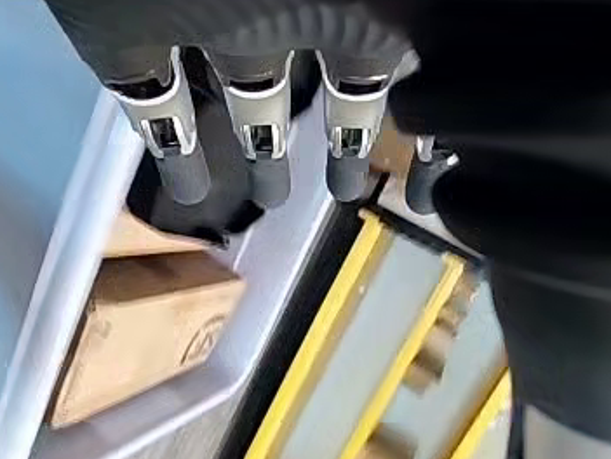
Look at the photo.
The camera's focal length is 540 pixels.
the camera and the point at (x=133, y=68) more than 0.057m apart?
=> Yes
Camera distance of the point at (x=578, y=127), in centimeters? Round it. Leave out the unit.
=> 5
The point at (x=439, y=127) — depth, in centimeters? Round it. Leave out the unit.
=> 6
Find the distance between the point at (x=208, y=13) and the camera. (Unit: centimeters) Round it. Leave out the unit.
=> 9
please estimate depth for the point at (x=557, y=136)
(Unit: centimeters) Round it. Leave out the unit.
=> 5
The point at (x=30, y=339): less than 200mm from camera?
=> No
